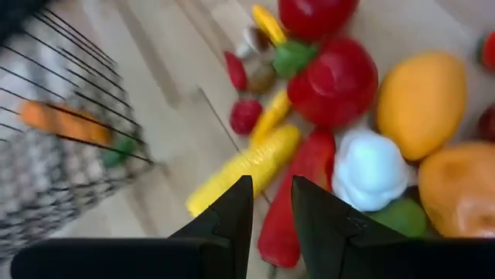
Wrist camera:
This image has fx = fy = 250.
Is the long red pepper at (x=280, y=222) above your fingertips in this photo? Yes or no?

No

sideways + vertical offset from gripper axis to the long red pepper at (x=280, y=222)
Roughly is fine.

Right: 14 mm / down: 71 mm

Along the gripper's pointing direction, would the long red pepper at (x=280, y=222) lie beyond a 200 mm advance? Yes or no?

No

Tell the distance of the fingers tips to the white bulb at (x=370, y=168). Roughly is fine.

About 87 mm

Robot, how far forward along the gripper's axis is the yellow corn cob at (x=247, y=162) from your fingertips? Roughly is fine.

About 99 mm

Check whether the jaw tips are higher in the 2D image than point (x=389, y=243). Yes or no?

Yes

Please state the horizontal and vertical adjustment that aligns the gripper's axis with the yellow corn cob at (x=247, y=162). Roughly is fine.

Left: 12 mm / down: 34 mm

